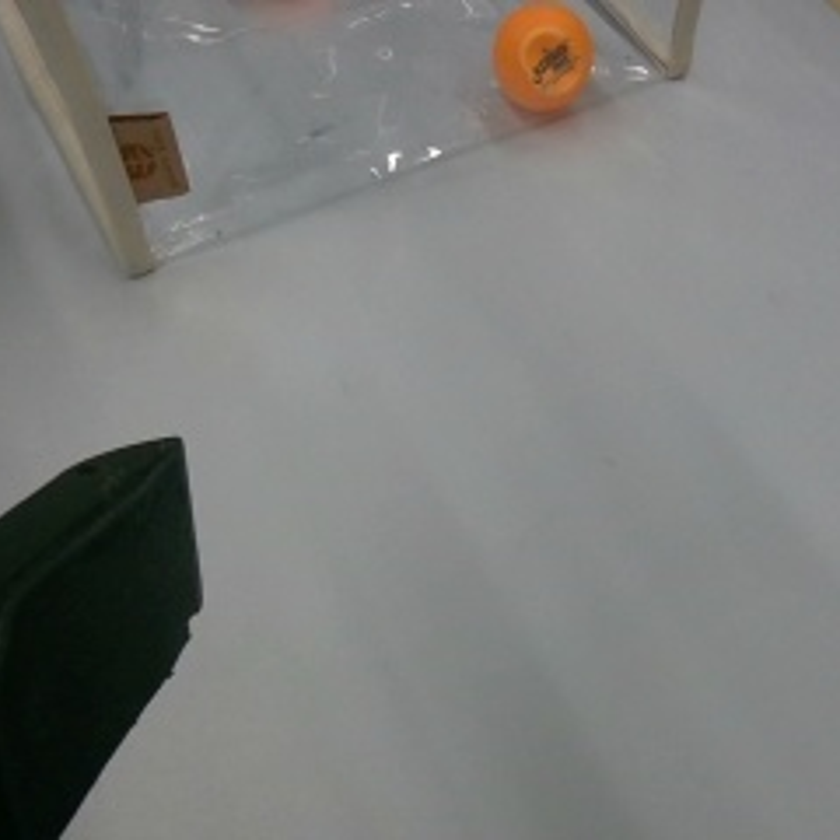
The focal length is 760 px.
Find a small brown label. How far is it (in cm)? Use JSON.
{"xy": [148, 159], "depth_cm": 24.1}
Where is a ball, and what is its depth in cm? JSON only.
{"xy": [544, 57], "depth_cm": 29.6}
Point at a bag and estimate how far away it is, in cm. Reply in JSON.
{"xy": [281, 120], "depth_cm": 31.1}
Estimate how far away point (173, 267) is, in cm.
27.3
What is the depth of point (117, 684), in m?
0.070
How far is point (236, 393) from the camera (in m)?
0.252
